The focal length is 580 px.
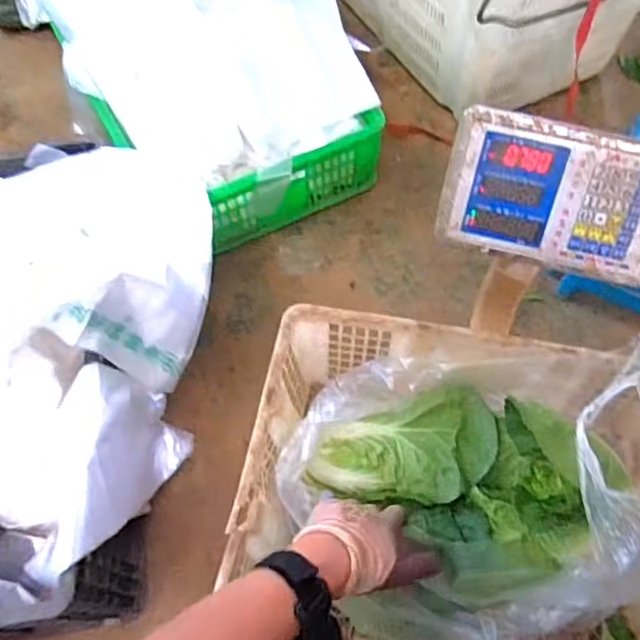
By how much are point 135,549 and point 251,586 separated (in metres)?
0.40

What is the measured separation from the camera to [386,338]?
25.81 inches

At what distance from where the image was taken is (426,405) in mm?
663

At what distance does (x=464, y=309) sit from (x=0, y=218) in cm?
66.4

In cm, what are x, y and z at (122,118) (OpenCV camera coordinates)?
(-31.6, -32.9, 96.7)

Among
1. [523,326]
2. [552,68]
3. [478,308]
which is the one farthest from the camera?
[552,68]

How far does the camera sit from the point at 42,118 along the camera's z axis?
115.5 centimetres

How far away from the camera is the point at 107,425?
64.1 centimetres

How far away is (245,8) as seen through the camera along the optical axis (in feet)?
3.34

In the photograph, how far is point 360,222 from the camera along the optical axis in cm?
103.3

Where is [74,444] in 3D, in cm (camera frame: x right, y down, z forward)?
(-25.7, 13.2, 63.4)

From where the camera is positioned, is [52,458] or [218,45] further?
[218,45]

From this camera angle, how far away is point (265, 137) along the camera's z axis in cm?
99.9

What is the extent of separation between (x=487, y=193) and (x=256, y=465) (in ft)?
1.23

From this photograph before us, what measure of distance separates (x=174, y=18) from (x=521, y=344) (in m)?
0.82

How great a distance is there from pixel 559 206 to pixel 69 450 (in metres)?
0.58

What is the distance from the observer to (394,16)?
113.2cm

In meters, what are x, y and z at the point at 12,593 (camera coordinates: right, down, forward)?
(-0.313, 0.282, 0.620)

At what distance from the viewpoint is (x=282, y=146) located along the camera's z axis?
1.00 meters

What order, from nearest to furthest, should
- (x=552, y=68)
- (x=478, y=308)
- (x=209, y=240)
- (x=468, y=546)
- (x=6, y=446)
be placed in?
(x=468, y=546)
(x=6, y=446)
(x=209, y=240)
(x=478, y=308)
(x=552, y=68)

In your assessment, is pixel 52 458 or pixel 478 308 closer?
pixel 52 458

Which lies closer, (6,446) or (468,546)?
(468,546)

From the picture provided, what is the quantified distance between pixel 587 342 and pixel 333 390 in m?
0.51
